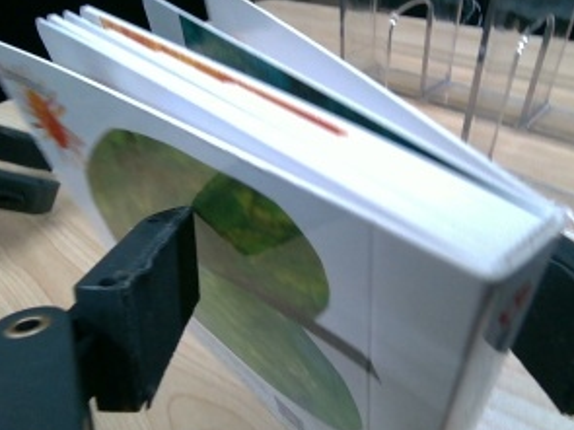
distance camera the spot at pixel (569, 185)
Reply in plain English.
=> That's 242 mm.
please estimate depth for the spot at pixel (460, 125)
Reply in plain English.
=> It's 307 mm away.
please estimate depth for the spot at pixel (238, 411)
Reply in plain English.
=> Close to 165 mm.
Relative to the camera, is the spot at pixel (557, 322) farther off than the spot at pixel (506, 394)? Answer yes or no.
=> no
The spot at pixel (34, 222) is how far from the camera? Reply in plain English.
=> Maybe 274 mm.
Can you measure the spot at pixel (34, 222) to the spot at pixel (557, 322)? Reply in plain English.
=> It comes to 291 mm.
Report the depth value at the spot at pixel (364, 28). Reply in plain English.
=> 248 mm.
